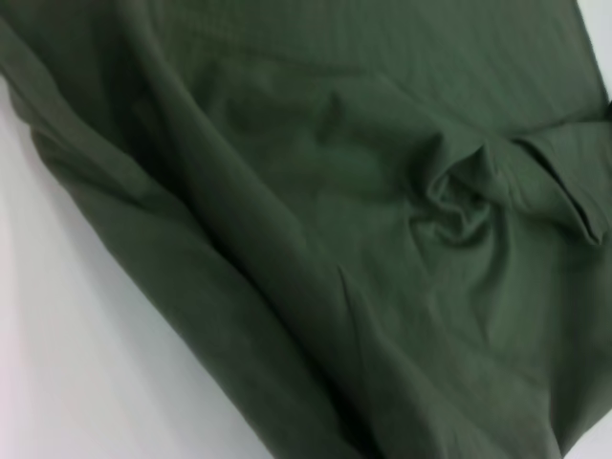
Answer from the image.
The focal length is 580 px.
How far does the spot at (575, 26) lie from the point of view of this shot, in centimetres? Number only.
49.6
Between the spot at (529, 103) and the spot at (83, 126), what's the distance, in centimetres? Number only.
32.4
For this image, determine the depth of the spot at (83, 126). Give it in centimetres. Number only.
22.4
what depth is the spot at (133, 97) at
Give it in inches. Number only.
9.4
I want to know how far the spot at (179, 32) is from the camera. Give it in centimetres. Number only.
26.1
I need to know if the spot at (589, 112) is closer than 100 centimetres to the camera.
yes
